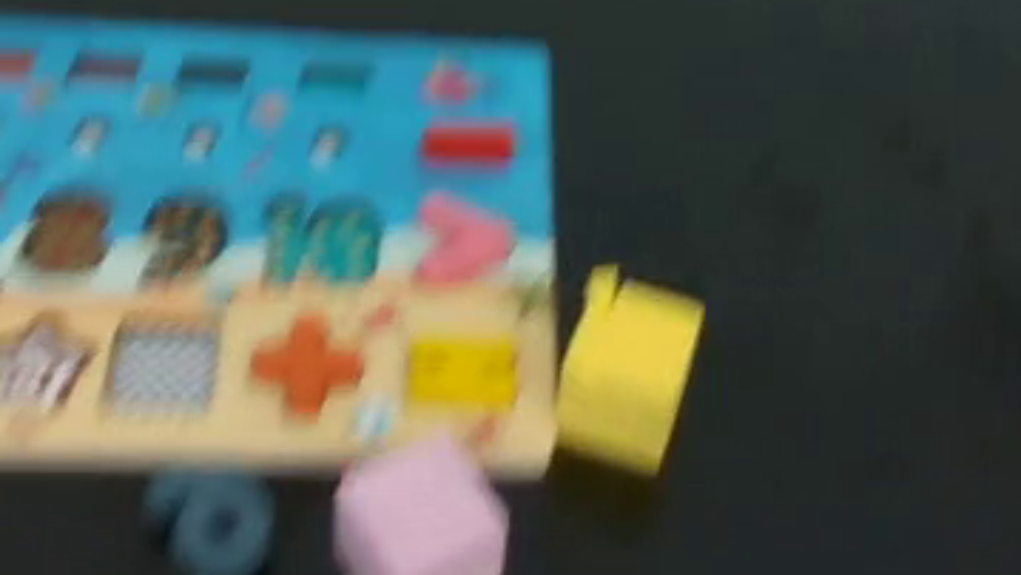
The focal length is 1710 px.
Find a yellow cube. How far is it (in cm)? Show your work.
Pixel: (629, 354)
Edges: (567, 351), (683, 387)
Span in pixels = √((683 - 567)² + (387 - 351)²) = 121 px
Real span ≈ 3.5 cm
Distance from the camera = focal length × real span / span in pixels = 1710 × 3.5 / 121 = 49.5 cm
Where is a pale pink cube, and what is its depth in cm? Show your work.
Pixel: (422, 522)
Edges: (346, 574), (497, 495)
Span in pixels = √((497 - 346)² + (574 - 495)²) = 170 px
Real span ≈ 4.6 cm
Distance from the camera = focal length × real span / span in pixels = 1710 × 4.6 / 170 = 46.3 cm
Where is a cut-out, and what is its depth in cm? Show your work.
Pixel: (163, 360)
Edges: (111, 361), (215, 372)
Span in pixels = √((215 - 111)² + (372 - 361)²) = 105 px
Real span ≈ 3.2 cm
Distance from the camera = focal length × real span / span in pixels = 1710 × 3.2 / 105 = 52.1 cm
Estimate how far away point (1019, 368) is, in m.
0.544
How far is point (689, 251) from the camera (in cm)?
56.8
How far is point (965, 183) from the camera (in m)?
0.603
